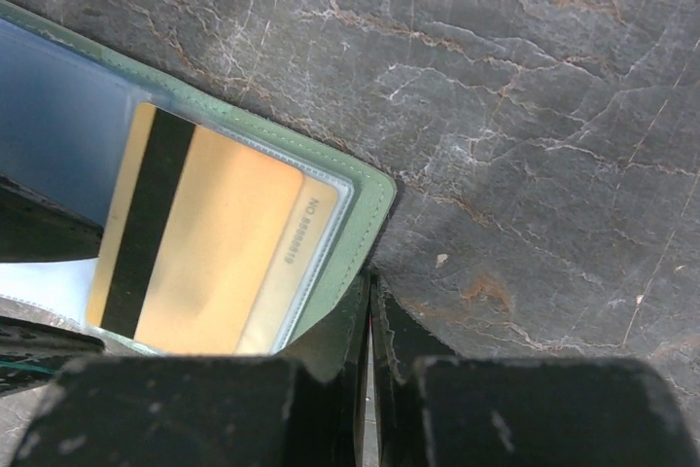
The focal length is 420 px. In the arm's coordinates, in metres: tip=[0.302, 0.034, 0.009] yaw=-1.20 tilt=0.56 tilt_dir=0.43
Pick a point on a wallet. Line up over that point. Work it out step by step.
Wallet: at (239, 211)
Where the gripper would land: (369, 278)
Error right in the image ~ -0.042 m
Error up in the image ~ 0.026 m
Image right, in the arm's axes = (cos(yaw), sin(yaw)) = (cos(-1.20), sin(-1.20)) = (0.362, -0.932)
Image up, in the arm's axes = (-sin(yaw), cos(yaw)) = (0.932, 0.362)
Move = error right * image right + error up * image up = -0.042 * (0.362, -0.932) + 0.026 * (0.932, 0.362) = (0.009, 0.049) m
Goal = tip + move = (0.302, 0.034) + (0.009, 0.049) = (0.311, 0.083) m
Length of the move = sqrt(0.009**2 + 0.049**2) = 0.050 m
Lined up before the move (within 0.02 m)? 0.050 >= 0.02, so no
